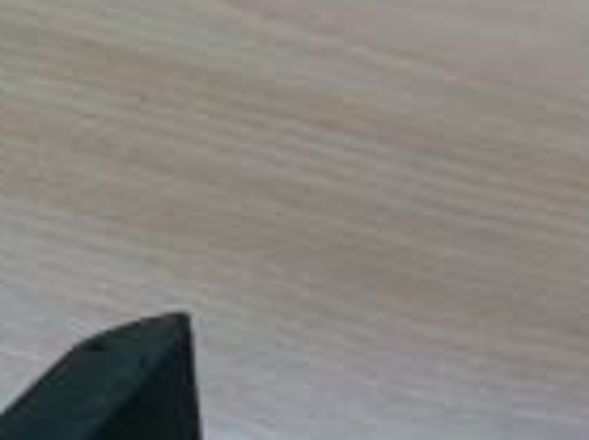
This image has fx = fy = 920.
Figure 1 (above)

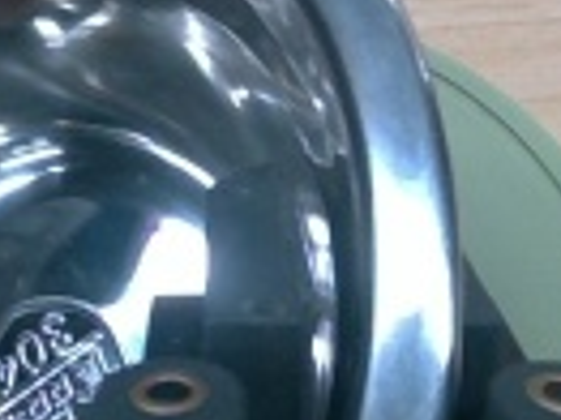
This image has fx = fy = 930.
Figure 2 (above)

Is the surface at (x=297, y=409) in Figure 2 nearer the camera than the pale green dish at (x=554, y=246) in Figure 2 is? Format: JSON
{"result": true}

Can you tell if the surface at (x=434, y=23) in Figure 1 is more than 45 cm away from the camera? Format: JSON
{"result": false}

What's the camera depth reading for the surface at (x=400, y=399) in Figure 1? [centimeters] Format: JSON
{"result_cm": 14.6}

